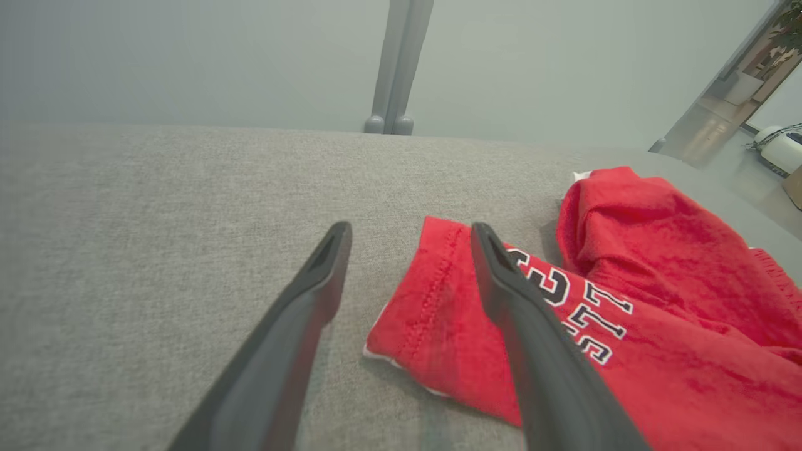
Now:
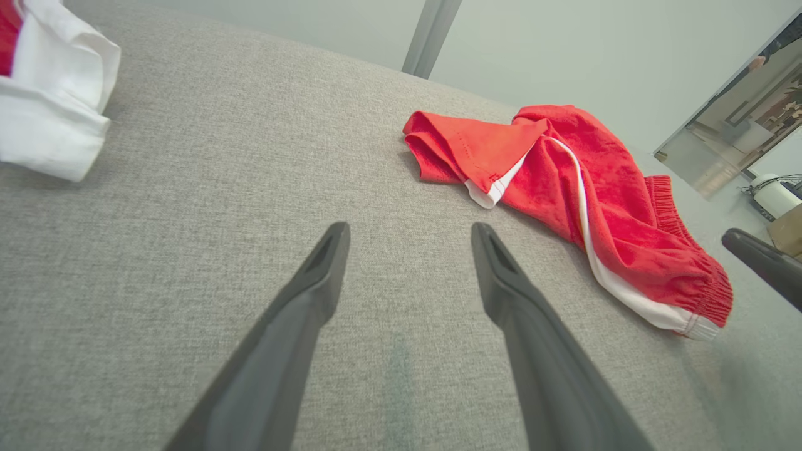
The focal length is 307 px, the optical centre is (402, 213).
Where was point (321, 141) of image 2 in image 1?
hidden
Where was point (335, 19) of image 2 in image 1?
[280, 64]
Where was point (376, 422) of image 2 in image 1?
out of view
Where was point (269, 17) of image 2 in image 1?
[198, 78]
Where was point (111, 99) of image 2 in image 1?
out of view
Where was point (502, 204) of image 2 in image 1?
hidden
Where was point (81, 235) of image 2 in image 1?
out of view
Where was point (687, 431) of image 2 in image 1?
out of view
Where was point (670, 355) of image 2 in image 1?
out of view
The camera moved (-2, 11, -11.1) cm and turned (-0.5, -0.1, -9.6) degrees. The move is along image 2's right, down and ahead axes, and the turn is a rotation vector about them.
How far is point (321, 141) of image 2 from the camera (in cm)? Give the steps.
Match in image 1: hidden, so can't triangulate
Estimated depth ≈ 21.2 cm
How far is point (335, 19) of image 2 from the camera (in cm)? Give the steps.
Match in image 1: (280, 64)
Lens distortion: small
With the camera's turn undone = (280, 64) rotated by (0.5, 0.1, 9.6) degrees = (307, 42)
Disparity in x = 307 − 335 = -28 px
Pixels from centre = 307 − 402 = -95 px
Depth = (focal length × move right − pixels from centre × move ahead) / disparity = (307 × (-2) − (-95) × (-11.1)) / (-28) = (-614 − 1054.5) / (-28) = -1668.5 / (-28) = 59.6 cm
